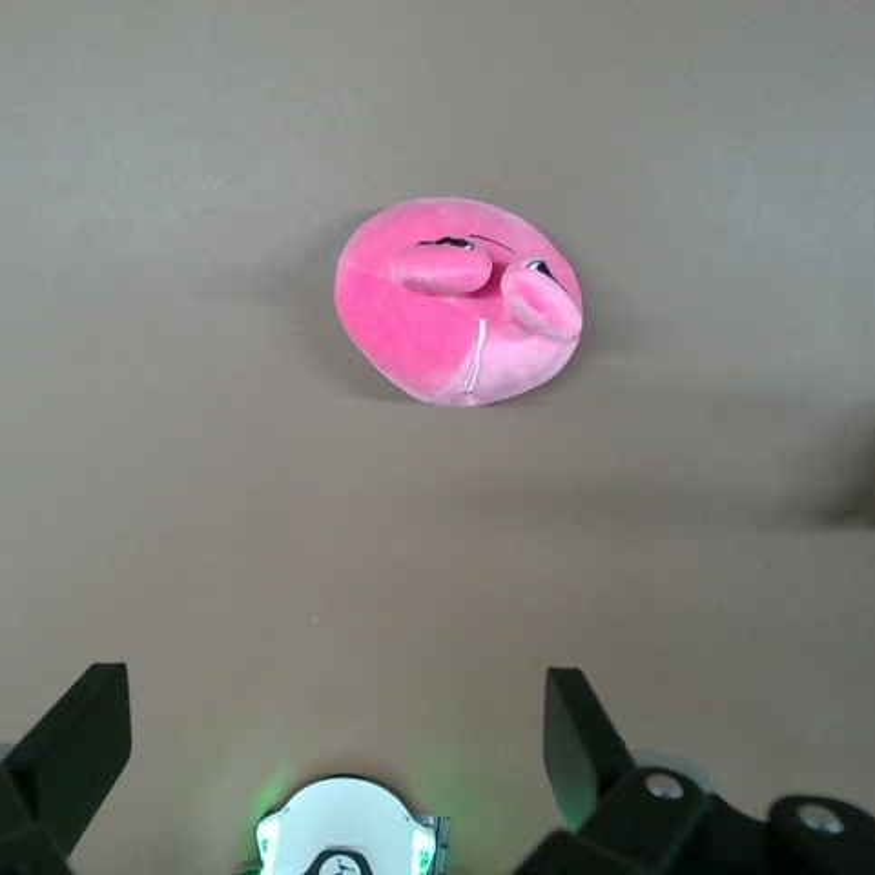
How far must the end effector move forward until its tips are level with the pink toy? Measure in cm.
approximately 31.0 cm
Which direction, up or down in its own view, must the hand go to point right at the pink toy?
up
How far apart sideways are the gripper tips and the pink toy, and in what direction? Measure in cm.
right: 5.9 cm
